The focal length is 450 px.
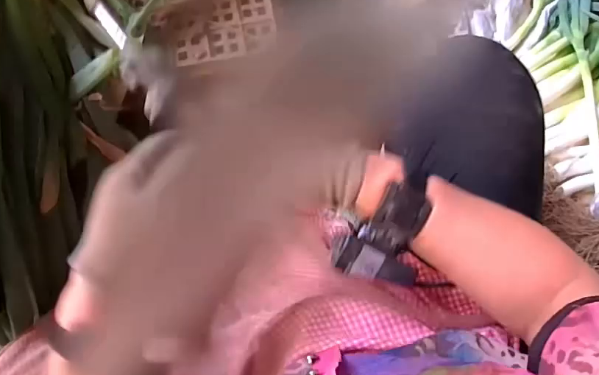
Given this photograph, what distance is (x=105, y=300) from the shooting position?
0.286 meters

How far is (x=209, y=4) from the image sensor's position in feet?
1.916

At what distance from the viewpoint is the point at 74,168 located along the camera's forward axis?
52.6cm

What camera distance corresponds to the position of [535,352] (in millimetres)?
268

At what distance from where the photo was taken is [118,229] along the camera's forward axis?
0.300 m

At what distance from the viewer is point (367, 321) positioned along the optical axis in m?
0.396

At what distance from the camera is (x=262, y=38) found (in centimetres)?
59.7

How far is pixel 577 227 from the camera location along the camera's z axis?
2.133ft

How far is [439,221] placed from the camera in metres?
0.326
